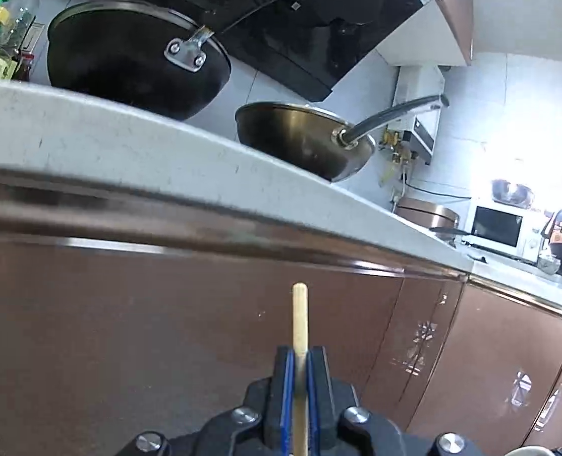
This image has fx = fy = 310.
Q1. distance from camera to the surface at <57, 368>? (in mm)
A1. The camera sees the surface at <57, 368> at a depth of 148 mm.

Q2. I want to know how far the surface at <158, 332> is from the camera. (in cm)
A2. Seen from the camera, the surface at <158, 332> lies at a depth of 20.2 cm.

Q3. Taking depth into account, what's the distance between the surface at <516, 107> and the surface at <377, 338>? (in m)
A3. The vector from the surface at <516, 107> to the surface at <377, 338> has a length of 1.670 m.

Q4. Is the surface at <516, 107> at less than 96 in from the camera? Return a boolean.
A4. true

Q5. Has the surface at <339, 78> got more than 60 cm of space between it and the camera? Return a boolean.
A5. true

